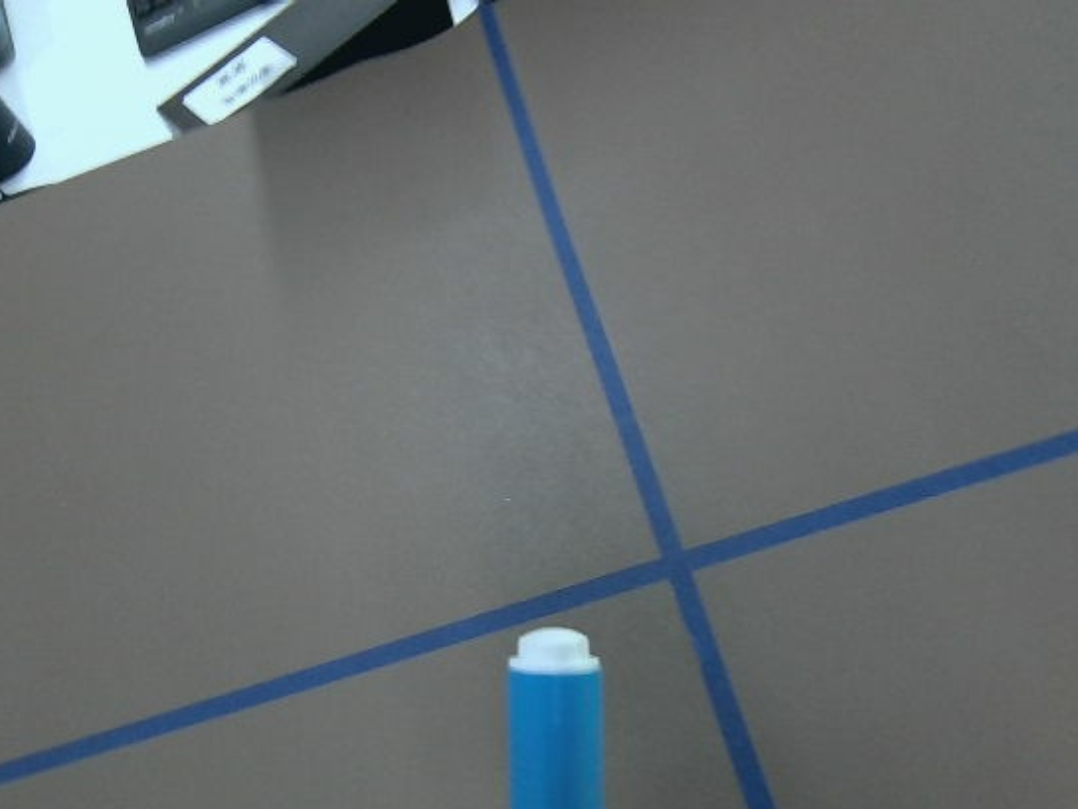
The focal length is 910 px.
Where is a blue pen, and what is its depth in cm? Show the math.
Pixel: (554, 677)
Endpoints: (513, 790), (602, 788)
Span in pixels = √((602 - 513)² + (790 - 788)²) = 89 px
True span ≈ 1.6 cm
Distance = focal length × true span / span in pixels = 910 × 1.6 / 89 = 16.4 cm
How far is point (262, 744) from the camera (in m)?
0.448
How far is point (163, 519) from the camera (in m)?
0.540
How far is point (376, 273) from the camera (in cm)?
59.1
